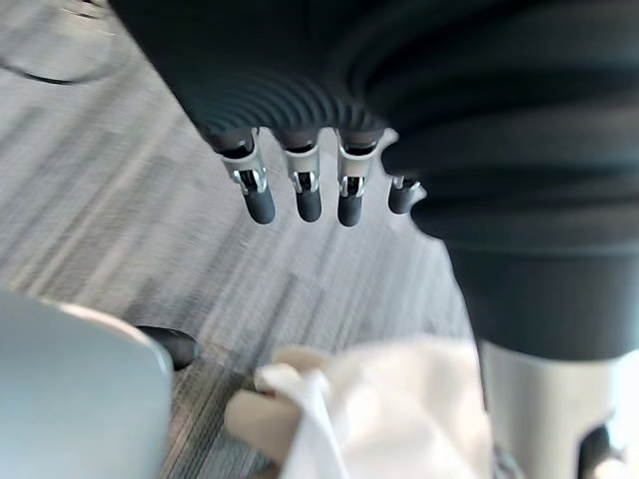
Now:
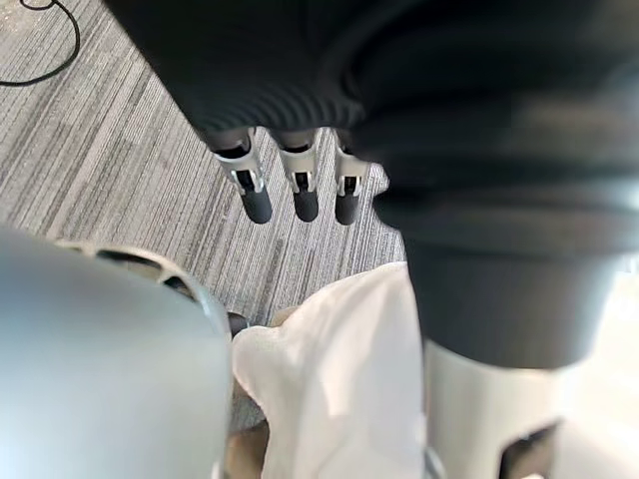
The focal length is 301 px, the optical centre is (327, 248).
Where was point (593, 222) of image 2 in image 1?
moved
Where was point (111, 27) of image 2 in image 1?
hidden
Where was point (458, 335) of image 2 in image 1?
on the gripper
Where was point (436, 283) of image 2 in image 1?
on the gripper
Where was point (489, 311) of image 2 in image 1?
on the gripper
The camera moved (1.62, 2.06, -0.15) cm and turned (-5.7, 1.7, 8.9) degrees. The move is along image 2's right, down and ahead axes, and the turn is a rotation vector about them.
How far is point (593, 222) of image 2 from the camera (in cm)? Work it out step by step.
Same point in image 1: it moved, so can't triangulate
Depth ≈ 5.3 cm
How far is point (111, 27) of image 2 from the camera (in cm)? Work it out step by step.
Same point in image 1: hidden, so can't triangulate
Depth ≈ 66.0 cm
